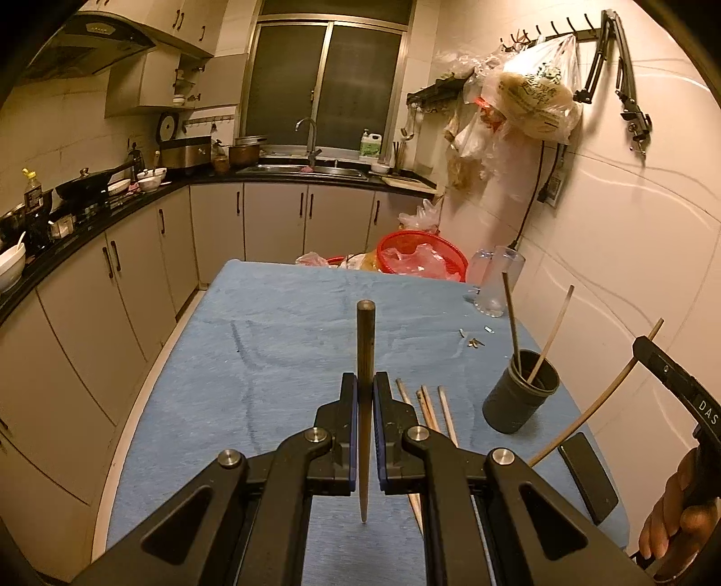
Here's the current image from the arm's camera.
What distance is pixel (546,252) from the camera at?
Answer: Around 62.3 centimetres.
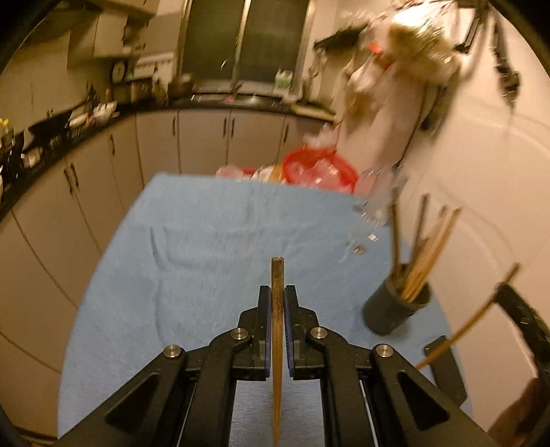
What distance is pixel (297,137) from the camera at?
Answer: Around 140.7 centimetres.
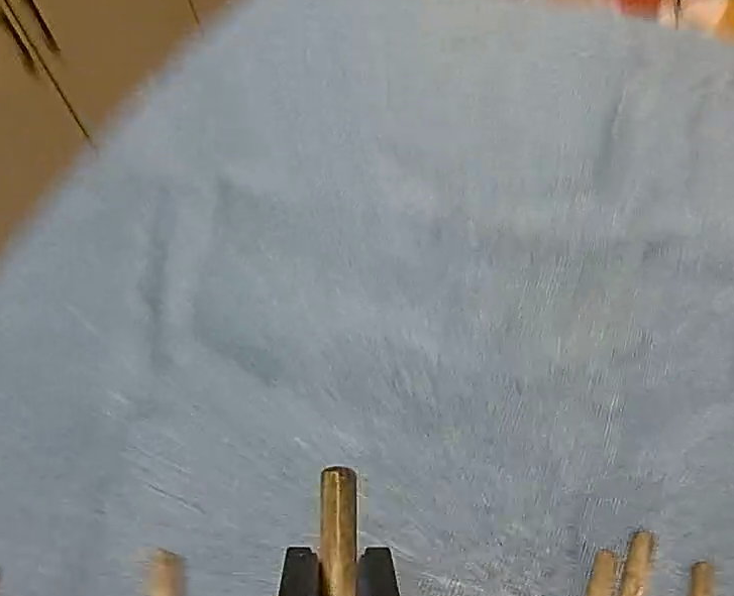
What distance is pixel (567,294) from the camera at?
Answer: Around 21.7 centimetres.
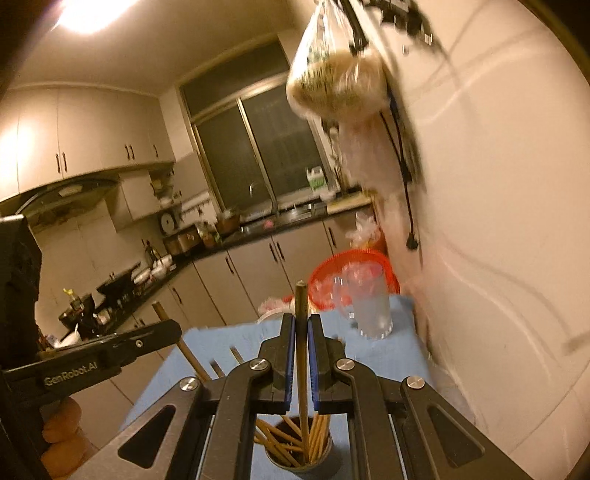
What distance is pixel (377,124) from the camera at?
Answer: Around 48.8 centimetres.
